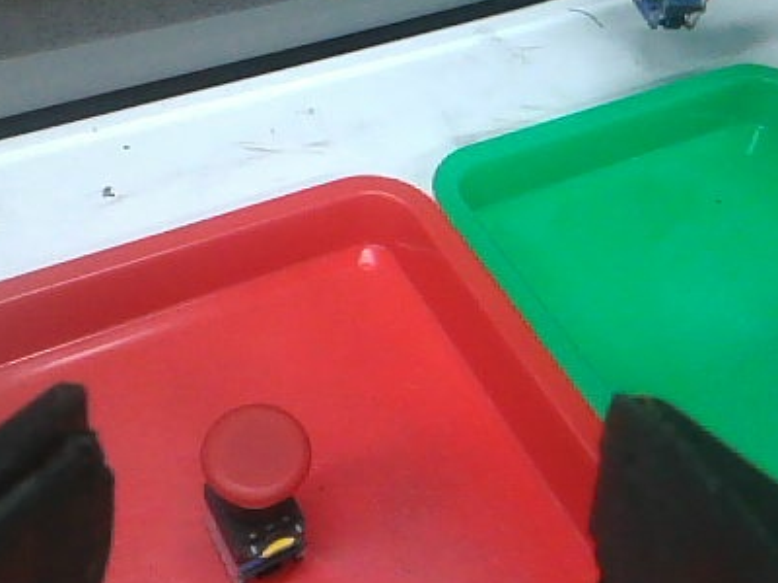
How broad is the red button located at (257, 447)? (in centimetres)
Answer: The red button located at (257, 447): about 3.7 centimetres.
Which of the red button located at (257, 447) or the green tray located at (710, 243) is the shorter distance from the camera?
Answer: The red button is the nearer one.
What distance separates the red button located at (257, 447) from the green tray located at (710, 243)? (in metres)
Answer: About 0.303 metres apart.
